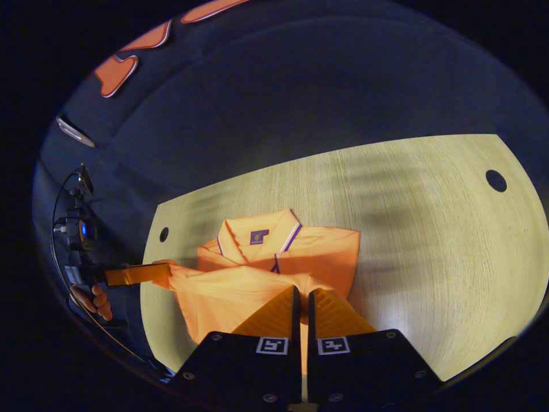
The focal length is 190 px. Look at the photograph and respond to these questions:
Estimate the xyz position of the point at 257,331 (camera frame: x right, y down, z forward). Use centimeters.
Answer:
(-1.3, 7.7, 7.8)

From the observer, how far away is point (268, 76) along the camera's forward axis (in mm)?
185

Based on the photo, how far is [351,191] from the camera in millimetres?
283

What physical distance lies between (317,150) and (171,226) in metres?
0.456

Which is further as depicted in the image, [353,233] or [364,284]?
[353,233]

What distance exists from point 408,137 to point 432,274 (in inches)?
11.53

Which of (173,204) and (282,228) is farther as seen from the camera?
(173,204)

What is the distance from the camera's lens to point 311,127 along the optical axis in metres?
0.282

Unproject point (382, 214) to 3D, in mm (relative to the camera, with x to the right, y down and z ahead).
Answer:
(160, 14, 238)

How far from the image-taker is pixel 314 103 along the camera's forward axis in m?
0.230

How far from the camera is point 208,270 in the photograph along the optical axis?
32.1cm

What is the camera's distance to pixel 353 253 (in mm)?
226

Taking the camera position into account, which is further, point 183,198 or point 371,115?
point 183,198

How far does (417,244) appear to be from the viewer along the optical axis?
7.50 inches

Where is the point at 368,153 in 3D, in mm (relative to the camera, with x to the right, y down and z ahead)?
(177, -119, 307)

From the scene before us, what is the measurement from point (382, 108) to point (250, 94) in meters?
0.205

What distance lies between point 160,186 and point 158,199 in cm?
12.0

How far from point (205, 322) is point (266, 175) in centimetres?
35.7

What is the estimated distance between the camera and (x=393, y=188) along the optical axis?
0.249 metres

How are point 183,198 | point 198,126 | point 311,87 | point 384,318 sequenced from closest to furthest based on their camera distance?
point 384,318, point 311,87, point 198,126, point 183,198

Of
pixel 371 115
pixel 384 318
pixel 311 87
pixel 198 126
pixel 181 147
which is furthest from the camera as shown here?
pixel 181 147

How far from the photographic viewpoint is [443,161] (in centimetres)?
21.9

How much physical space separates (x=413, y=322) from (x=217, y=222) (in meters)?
0.414
